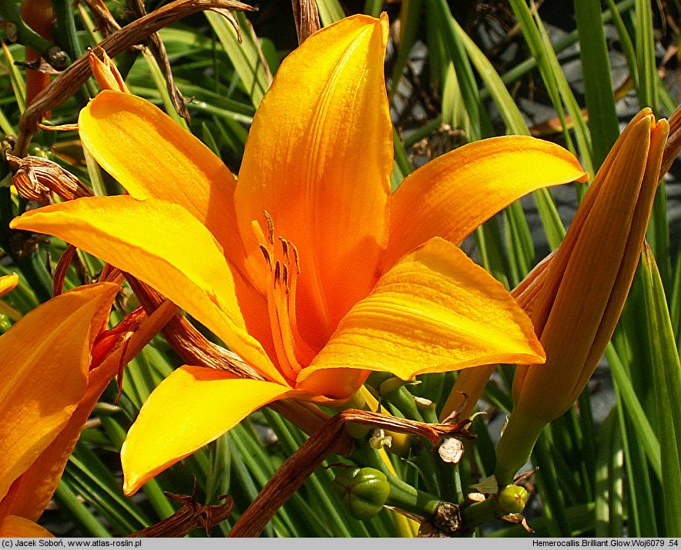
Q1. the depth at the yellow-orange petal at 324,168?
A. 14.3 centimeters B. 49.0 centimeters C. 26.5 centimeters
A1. C. 26.5 centimeters

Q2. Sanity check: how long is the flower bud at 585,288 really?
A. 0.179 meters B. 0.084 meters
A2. B. 0.084 meters

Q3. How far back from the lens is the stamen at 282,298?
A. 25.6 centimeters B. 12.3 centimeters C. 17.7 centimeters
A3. A. 25.6 centimeters

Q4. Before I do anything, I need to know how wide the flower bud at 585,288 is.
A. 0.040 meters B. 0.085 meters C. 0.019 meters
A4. C. 0.019 meters

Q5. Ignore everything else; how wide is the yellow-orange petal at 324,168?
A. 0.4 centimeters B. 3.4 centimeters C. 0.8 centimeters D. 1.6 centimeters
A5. B. 3.4 centimeters

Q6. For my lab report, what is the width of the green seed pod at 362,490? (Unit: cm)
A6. 1.2 centimeters

